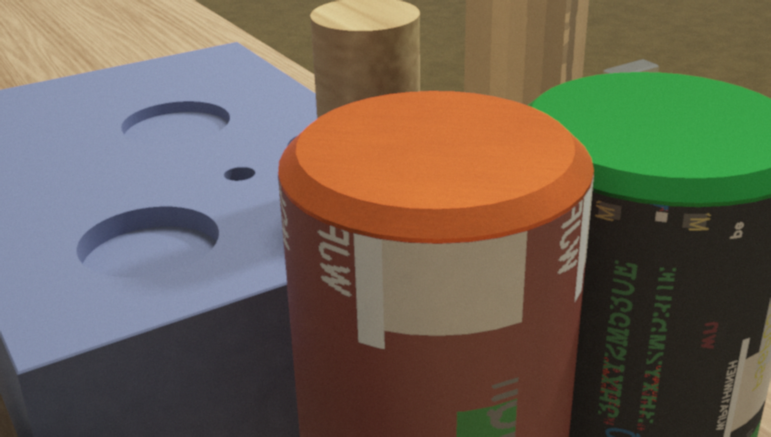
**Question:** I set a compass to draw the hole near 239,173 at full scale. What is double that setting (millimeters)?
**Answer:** ~11 millimetres.

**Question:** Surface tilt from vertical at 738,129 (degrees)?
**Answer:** ~90 degrees.

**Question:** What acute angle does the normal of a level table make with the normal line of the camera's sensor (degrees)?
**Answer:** ~61 degrees.

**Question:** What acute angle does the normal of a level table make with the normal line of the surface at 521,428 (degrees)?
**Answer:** ~90 degrees.

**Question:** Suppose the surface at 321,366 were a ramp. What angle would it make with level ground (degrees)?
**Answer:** ~90 degrees.

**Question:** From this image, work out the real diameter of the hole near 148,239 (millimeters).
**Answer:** ~42 millimetres.

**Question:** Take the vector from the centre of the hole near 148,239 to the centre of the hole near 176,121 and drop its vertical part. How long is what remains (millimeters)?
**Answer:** ~90 millimetres.

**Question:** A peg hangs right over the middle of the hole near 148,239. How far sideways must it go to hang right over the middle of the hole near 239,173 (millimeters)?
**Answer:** ~48 millimetres.

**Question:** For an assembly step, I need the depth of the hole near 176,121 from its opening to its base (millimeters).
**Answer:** ~5 millimetres.

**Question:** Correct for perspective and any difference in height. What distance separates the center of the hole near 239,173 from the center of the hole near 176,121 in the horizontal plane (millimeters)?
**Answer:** ~55 millimetres.

